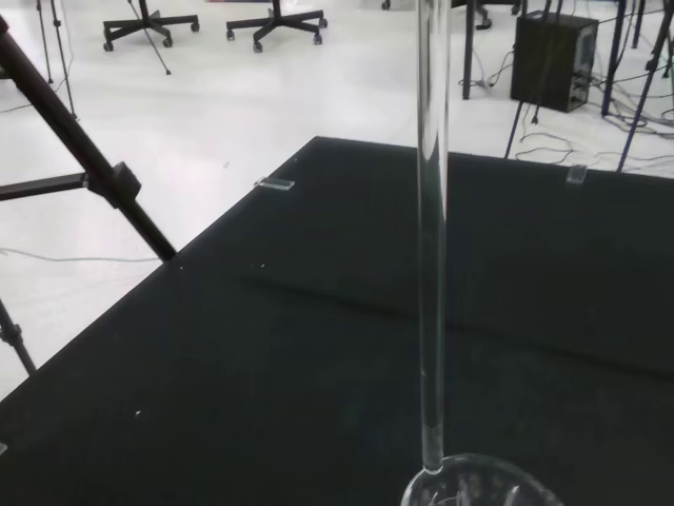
Of the spot at pixel (548, 76) and the spot at pixel (516, 187), the one farther from the camera is the spot at pixel (548, 76).
Judging by eye, the spot at pixel (580, 95) is 2.79 meters from the camera.
The distance between the lens and the spot at pixel (489, 19) is 4.03 meters.
Of the spot at pixel (214, 43) and the spot at pixel (241, 391), the one in front from the camera's view is the spot at pixel (241, 391).
The range from the camera to the spot at pixel (537, 395) is 0.46 meters.
